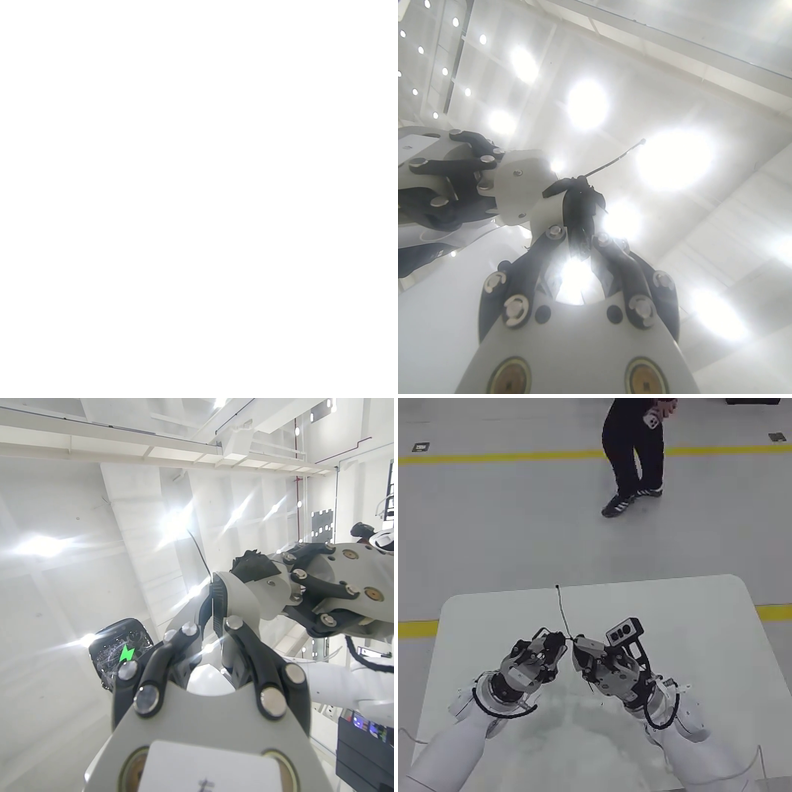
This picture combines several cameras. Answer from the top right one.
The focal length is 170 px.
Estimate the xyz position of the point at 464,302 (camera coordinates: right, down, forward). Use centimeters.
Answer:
(-20.1, 16.2, 24.2)

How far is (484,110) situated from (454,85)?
1370 mm

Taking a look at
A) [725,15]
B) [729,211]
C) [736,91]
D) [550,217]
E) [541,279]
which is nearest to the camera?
[541,279]

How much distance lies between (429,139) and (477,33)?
26.864ft

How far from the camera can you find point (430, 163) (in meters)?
0.085

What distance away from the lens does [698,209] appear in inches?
205.46

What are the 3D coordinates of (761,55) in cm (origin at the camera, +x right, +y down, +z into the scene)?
(302.0, -258.8, 326.8)

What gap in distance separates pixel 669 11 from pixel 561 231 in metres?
5.607

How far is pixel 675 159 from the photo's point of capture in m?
4.980

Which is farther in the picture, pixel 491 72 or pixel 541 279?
pixel 491 72

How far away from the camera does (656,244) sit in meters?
5.652

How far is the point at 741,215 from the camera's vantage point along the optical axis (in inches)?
184.25

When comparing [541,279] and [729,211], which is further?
[729,211]

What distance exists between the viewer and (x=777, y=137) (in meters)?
4.226

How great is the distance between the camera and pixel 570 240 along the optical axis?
4.20 inches

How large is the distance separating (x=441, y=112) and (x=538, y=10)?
4.693m

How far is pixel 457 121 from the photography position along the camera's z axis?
5620 millimetres

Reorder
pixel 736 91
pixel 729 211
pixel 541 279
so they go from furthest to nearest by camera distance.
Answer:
pixel 729 211 → pixel 736 91 → pixel 541 279

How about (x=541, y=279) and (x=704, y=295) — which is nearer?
(x=541, y=279)

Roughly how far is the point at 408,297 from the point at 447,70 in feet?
26.778

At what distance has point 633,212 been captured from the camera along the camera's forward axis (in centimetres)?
555.8

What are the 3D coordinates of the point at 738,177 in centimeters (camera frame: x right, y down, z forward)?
(365.9, -51.3, 458.2)

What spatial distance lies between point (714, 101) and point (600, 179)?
11.566ft
